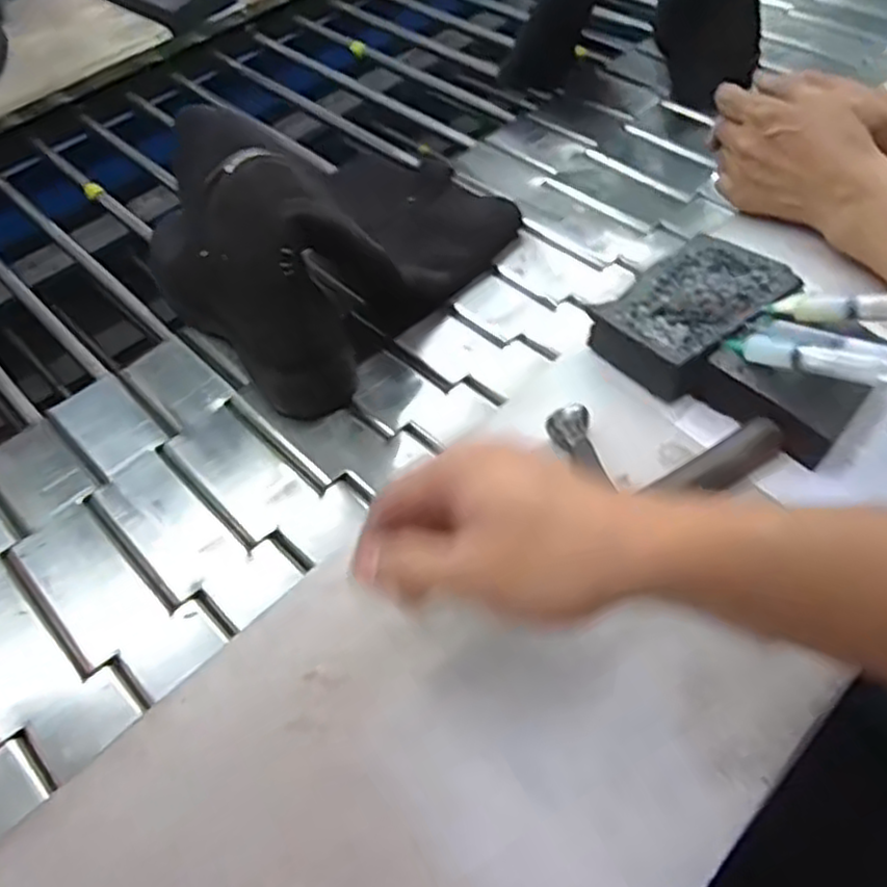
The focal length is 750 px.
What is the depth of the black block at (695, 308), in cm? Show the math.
Edge pixels: (618, 370), (749, 250)
True size ≈ 12.2 cm
Size in pixels = √((749 - 618)² + (370 - 250)²) = 178 px
Depth = focal length · true size / size in pixels = 750 · 12.2 / 178 = 51.4 cm
